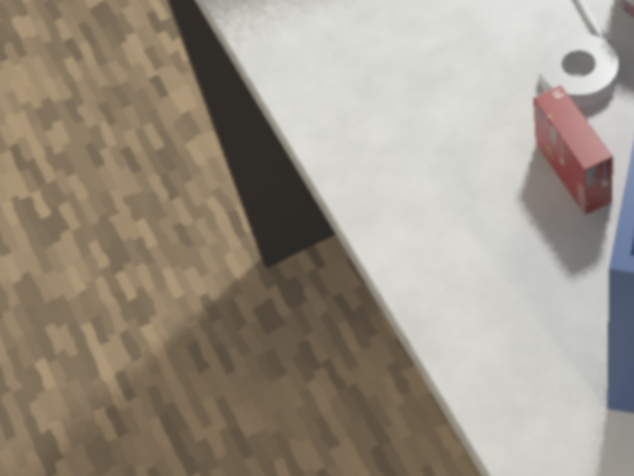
* **the point at (377, 114) ↔ the point at (610, 340) distance (m):** 0.38
* **the point at (576, 182) camera range (m):** 1.27
* **farther from lens, the point at (393, 411) or the point at (377, 114):** point at (393, 411)
* **camera depth of the point at (269, 48) (m):** 1.45
* **3D distance between the point at (576, 182) and the point at (269, 48) (m):** 0.35
* **nearest to cam (the point at (610, 340)|the point at (565, 237)):** point at (610, 340)
* **measured distance the point at (562, 139) to the point at (393, 411) (m):** 0.82
* **distance camera to the point at (562, 139) (m):** 1.25
